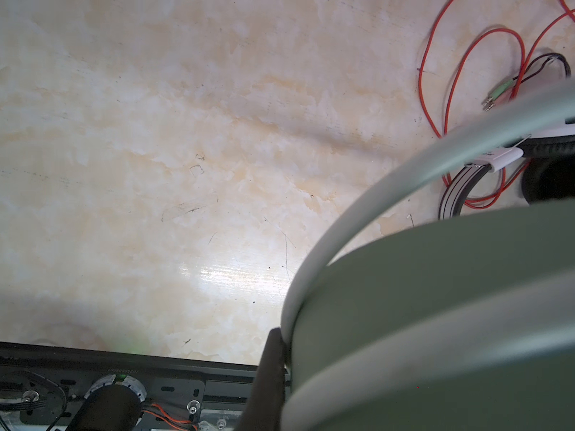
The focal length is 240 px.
Q1. Which is farther from the spot the photo was taken from, point <23, 311> or point <88, 44>?
A. point <88, 44> B. point <23, 311>
A1. B.

Q2. How far into the scene is point <183, 293>, counting from the camera?
A. 16 centimeters B. 8 centimeters C. 31 centimeters
A2. C.

Q3. Please report the distance between the lens and point <209, 340>.
A. 23 centimeters B. 32 centimeters
A3. B.

Q4. Please tell me the depth of point <18, 218> as seen from the camera.
A. 53 centimeters B. 26 centimeters C. 109 centimeters D. 224 centimeters
A4. B.

Q5. Please tell me the depth of point <207, 47> as seen from the camera.
A. 26 centimeters B. 16 centimeters
A5. A.

Q6. Would point <354, 189> be more than 20 centimeters from the camera in this shot?
A. No B. Yes
A6. B.

Q7. Measure how far point <88, 44> and point <354, 189> are from each other.
A. 8 centimeters B. 33 centimeters C. 69 centimeters D. 16 centimeters
A7. B.

Q8. how far apart point <23, 311> and point <183, 293>
A. 35 centimeters B. 17 centimeters
A8. B.

